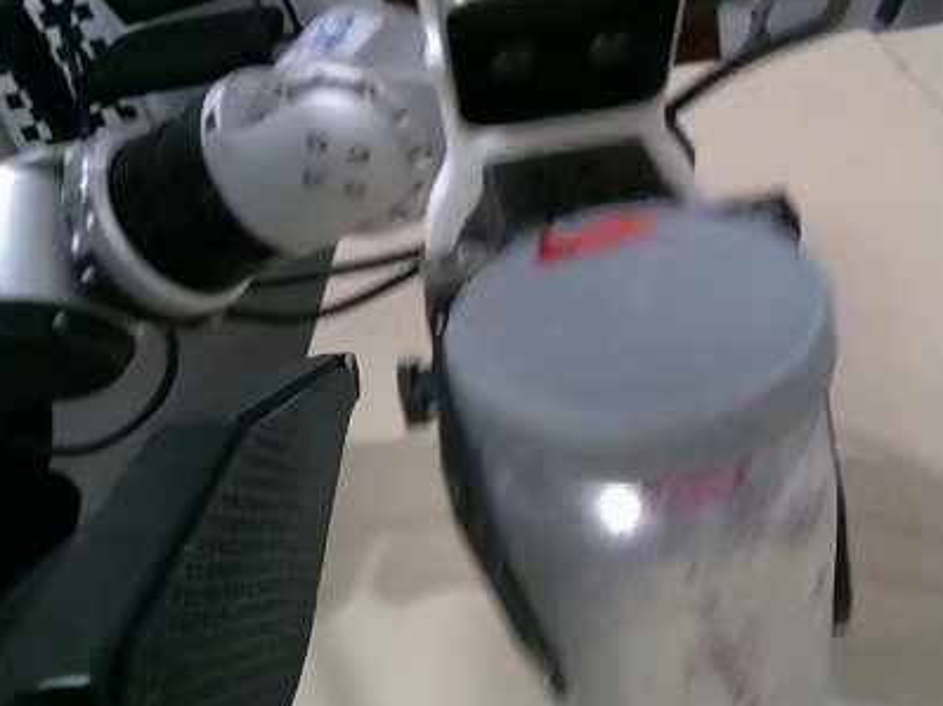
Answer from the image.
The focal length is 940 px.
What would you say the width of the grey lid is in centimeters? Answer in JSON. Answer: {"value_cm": 5}
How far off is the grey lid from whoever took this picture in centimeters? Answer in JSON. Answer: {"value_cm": 10}
